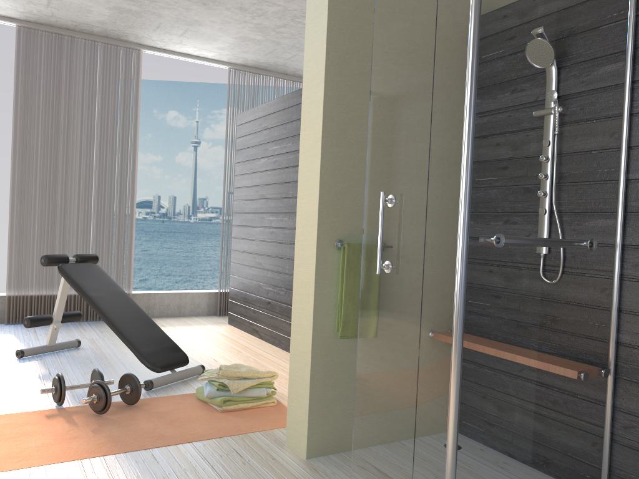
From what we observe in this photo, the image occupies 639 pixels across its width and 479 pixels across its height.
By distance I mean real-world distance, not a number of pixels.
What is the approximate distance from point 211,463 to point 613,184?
1.97 metres

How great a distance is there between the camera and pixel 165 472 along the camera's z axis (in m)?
2.25

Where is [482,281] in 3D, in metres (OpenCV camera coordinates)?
(0.52, 0.13, 1.75)

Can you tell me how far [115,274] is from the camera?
552 centimetres

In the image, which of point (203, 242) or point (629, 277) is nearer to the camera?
point (629, 277)

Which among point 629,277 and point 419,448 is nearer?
point 419,448

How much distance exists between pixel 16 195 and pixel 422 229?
14.7 feet

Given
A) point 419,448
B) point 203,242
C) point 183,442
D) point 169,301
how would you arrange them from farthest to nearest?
point 203,242
point 169,301
point 183,442
point 419,448

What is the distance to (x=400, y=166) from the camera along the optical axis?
1980mm

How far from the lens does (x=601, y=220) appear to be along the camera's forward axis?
206 cm

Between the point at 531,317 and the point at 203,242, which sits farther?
the point at 203,242

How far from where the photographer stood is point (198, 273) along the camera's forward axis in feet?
114

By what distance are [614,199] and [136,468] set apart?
2171 millimetres

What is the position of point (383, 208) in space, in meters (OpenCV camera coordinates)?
(0.23, -0.11, 1.99)

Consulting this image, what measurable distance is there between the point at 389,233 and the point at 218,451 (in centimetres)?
129

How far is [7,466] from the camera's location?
2227 mm

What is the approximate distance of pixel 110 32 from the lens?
17.1ft

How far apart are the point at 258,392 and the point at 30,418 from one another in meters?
1.15

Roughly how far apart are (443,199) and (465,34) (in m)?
0.52

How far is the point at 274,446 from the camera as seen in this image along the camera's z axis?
8.41 ft

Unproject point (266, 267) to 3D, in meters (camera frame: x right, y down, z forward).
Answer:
(-0.47, 0.25, 4.92)

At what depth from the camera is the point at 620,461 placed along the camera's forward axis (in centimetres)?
212

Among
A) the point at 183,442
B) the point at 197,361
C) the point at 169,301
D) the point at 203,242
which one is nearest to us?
the point at 183,442
